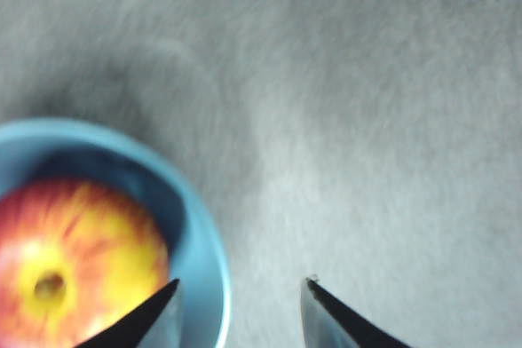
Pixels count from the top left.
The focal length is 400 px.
The gripper is lined up with the apple @ (56, 266) once it moves 6 centimeters to the left and 0 centimeters up.
